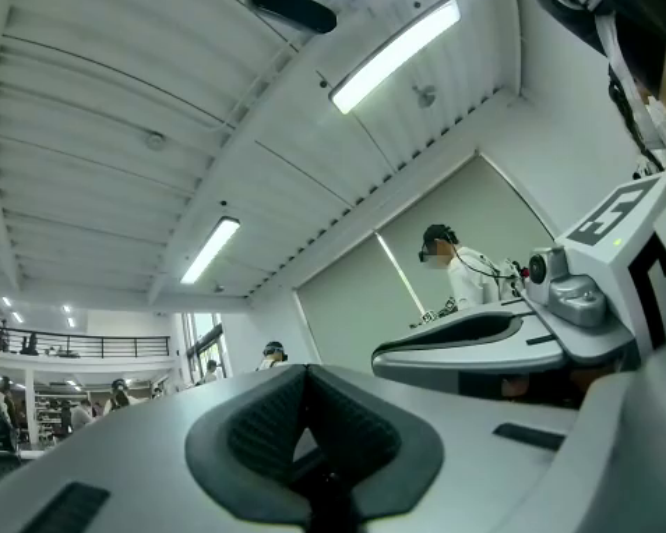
[request] Compare the depth of the surface at x=131, y=154 and the surface at x=448, y=370. Which is farther?
[reply] The surface at x=131, y=154.
[request] Tell me the distance from the camera to the surface at x=443, y=385.
[reply] 89 millimetres.
[request] distance from camera to the surface at x=455, y=345?
[reply] 99 millimetres.
[request] How far from the camera would you say the surface at x=425, y=380 is?
[reply] 97 millimetres.
[request] Estimate how far from the lens the surface at x=437, y=350 is.
[reply] 101 millimetres.
[request] Guess how far the surface at x=468, y=359 is from the lens.
[reply] 84 millimetres.
[request] Please estimate how far the surface at x=131, y=154 lies from the surface at x=455, y=345.
[reply] 2129 millimetres.
